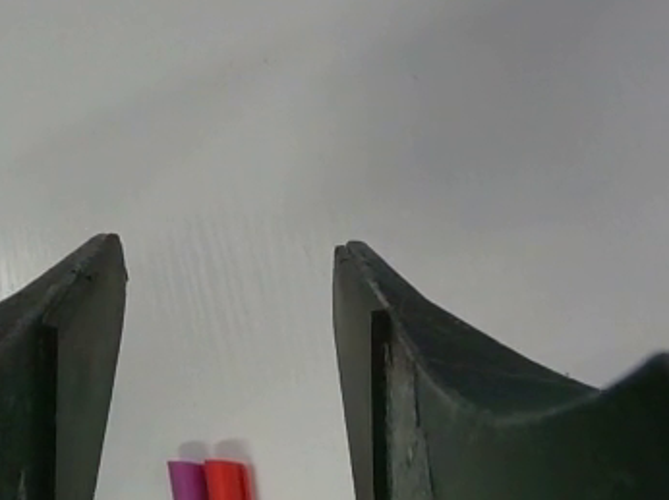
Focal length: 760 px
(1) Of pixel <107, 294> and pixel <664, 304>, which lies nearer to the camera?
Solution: Pixel <107, 294>
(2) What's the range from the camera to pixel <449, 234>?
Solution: Around 28.8 centimetres
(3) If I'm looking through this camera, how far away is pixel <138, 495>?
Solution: Around 29.0 centimetres
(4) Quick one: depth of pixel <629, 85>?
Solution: Around 28.6 centimetres
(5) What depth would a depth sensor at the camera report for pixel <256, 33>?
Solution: Around 30.9 centimetres
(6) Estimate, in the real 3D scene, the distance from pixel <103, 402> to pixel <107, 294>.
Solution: Around 1.9 centimetres
